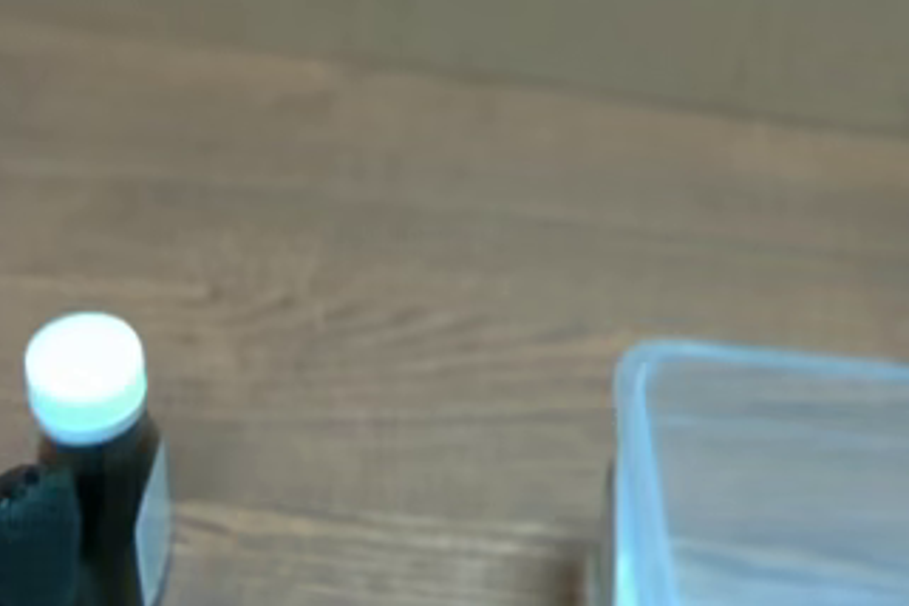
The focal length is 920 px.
Input: fingertips to the white cap at (86,352) under 50 centimetres? Return a boolean.
Output: true
Input: In the direction the fingers point, how far is the container at (802,460) ahead of the jaws?
Output: 19.4 centimetres
Input: What's the sideways correction so the jaws line up with the container at (802,460)?
Output: right by 10.9 centimetres
